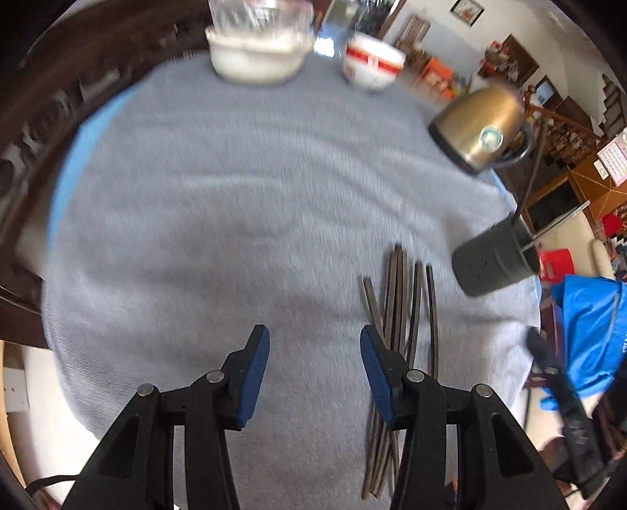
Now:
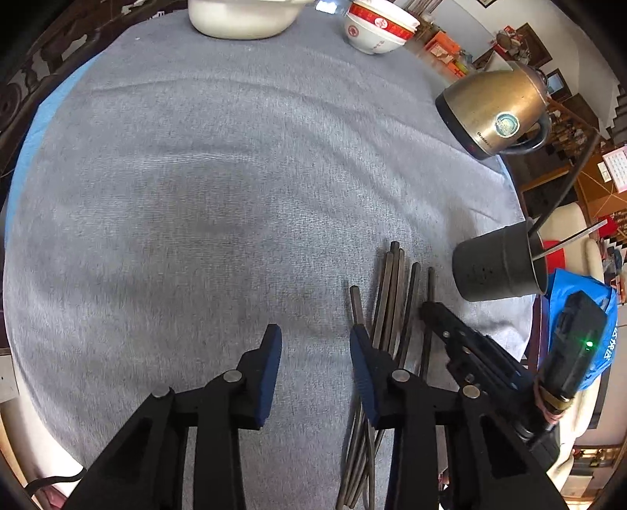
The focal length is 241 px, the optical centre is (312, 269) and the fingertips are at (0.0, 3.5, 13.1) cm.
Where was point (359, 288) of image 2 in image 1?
[371, 280]
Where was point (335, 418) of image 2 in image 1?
[358, 395]
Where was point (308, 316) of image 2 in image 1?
[330, 303]
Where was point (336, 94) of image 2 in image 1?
[341, 129]
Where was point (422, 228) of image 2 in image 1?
[422, 235]
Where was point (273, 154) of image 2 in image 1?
[294, 178]
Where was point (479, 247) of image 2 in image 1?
[473, 246]
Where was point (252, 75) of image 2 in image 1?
[271, 116]
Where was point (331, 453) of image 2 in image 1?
[355, 433]
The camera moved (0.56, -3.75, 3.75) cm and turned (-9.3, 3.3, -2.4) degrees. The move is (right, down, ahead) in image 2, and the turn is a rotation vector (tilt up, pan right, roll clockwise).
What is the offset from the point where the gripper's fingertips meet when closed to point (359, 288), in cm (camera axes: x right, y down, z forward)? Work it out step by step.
Match in image 1: (371, 280)
Lens distortion: small
With the camera's turn undone = (371, 280) rotated by (9.3, -3.3, 2.4) degrees = (357, 243)
Shift in y = 243 − 288 = -45 px
Pixels from centre = 243 − 269 = -26 px
Depth = (focal length × move down − pixels from centre × move ahead) ÷ shift = (241 × (-3.75) − (-26) × 3.75) ÷ (-45) = (-903.75 − (-97.5)) ÷ (-45) = -806.25 ÷ (-45) = 17.9 cm
Right of the camera = (x − centre x) × depth ÷ focal length = (359 − 312) × 17.9 ÷ 241 = 3.5 cm
Down from the camera = (y − centre y) × depth ÷ focal length = (288 − 269) × 17.9 ÷ 241 = 1.4 cm
From the fingertips = (right, down, depth) − fingertips = (3.5, 1.4, 17.9) − (0.0, 3.5, 13.1) = (3.5, -2.1, 4.8) cm
Between the fingers? no
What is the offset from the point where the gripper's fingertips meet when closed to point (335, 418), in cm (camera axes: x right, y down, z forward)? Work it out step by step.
Match in image 1: (358, 395)
Lens distortion: too large to triangulate
Depth by eye ≈ 16.1 cm
Right of the camera ≈ 1.8 cm
Down from the camera ≈ 11.5 cm
From the fingertips = (right, down, depth) − fingertips = (1.8, 11.5, 16.1) − (0.0, 3.5, 13.1) = (1.8, 8.0, 3.0) cm
Between the fingers? no
